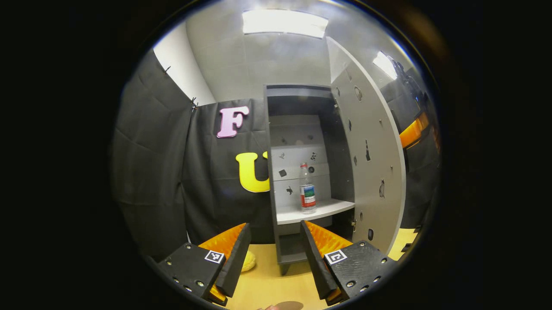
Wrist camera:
Q: distance camera the door at 371,155
No need to be exact. Say it as you would aloud.
A: forty-three centimetres
Q: Is the bottle at 307,194 in front of the spot at 272,142, as seen from the camera?
A: yes
Q: How much depth separates the spot at 338,225 from the spot at 194,141? No need to be exact. Say it as you would aloud.
A: forty-one centimetres
Q: Could you check which is nearer to the camera, the spot at 332,130 or the spot at 231,121?
A: the spot at 332,130
Q: Is the spot at 185,169 nearer the camera than the spot at 233,105 is?
A: yes
Q: Work out how far the door at 371,155 is from the bottle at 307,194. No need to be exact. Say it as you would aloud.
A: thirty-three centimetres
